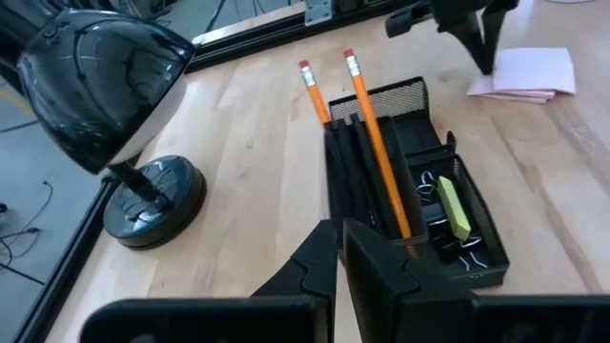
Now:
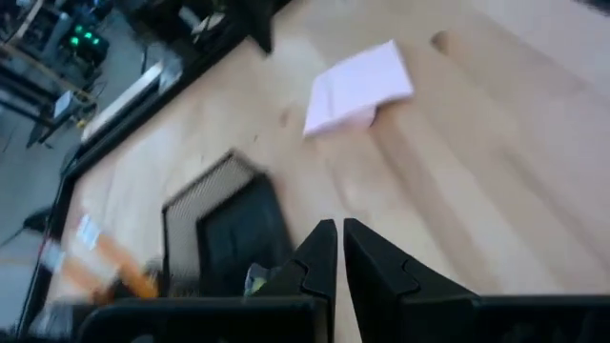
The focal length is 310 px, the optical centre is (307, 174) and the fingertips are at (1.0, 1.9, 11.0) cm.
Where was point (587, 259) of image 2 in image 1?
out of view
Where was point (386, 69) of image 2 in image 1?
[559, 66]
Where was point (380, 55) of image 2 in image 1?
[557, 54]
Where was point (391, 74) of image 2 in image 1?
[562, 72]
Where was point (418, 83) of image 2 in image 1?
[590, 87]
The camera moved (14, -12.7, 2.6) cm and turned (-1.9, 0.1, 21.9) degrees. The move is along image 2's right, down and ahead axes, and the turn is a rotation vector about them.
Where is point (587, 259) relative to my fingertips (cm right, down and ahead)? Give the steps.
In image 1: out of view, so can't triangulate
Depth by eye ≈ 16.9 cm
Right of the camera ≈ 15.5 cm
Down from the camera ≈ 4.7 cm
From the fingertips = (right, down, depth) - fingertips = (15.5, 4.7, 16.9) - (1.0, 1.9, 11.0) = (14.5, 2.8, 5.9) cm
Is that point where the fingertips would close? no
